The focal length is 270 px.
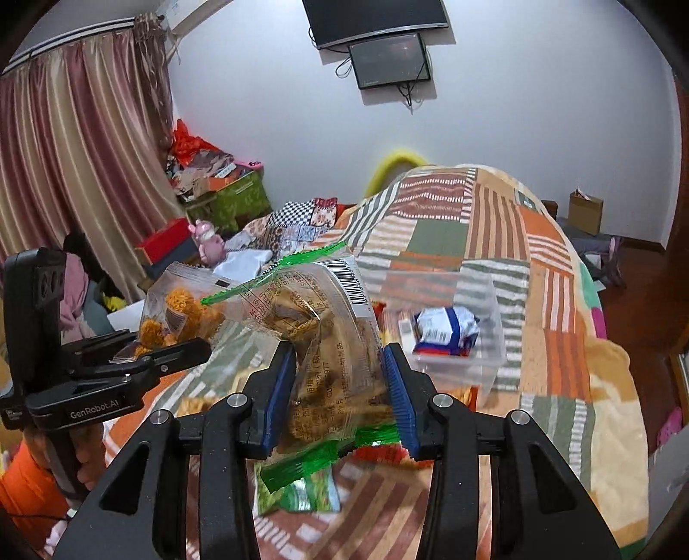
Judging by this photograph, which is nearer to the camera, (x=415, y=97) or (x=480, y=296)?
(x=480, y=296)

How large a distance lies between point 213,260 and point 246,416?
1.121 metres

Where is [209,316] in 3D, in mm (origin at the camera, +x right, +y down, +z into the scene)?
(-86, 20, 164)

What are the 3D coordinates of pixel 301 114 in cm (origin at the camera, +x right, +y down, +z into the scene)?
(-22.2, -106.2, 139.6)

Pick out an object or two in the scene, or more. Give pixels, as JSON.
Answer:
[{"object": "clear plastic bin", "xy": [482, 302]}]

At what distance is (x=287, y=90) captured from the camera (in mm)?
1304

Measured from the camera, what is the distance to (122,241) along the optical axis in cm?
124.9

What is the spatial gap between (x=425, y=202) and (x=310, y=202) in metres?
0.657

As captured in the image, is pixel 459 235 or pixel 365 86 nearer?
pixel 459 235

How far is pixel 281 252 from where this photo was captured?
3.439 ft

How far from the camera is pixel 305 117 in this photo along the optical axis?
4.592 ft

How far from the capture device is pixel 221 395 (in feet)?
1.024

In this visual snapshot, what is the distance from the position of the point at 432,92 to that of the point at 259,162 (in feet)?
4.062

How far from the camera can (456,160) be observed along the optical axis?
126.6 cm

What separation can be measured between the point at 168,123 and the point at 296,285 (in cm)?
233.8

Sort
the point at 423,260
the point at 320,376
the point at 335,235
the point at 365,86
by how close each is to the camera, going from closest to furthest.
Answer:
the point at 320,376
the point at 423,260
the point at 335,235
the point at 365,86

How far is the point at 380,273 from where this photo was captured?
44.6cm

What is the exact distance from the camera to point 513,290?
1.144ft
